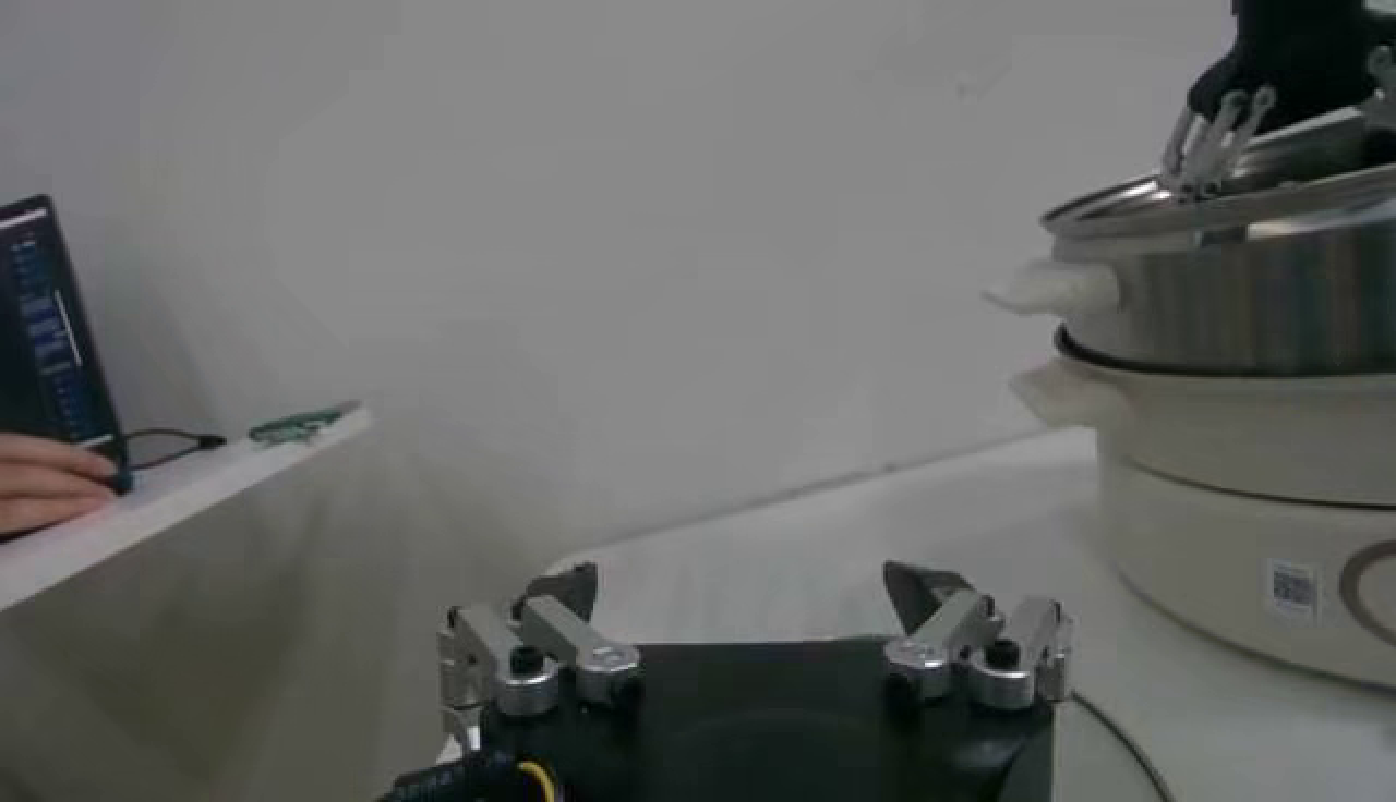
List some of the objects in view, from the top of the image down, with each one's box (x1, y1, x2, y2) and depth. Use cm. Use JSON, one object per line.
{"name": "stainless steel steamer pot", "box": [988, 118, 1396, 377], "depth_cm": 26.8}
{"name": "white electric cooking pot", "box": [1012, 340, 1396, 508], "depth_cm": 28.8}
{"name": "white electric cooking pot", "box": [1099, 449, 1396, 686], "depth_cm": 30.2}

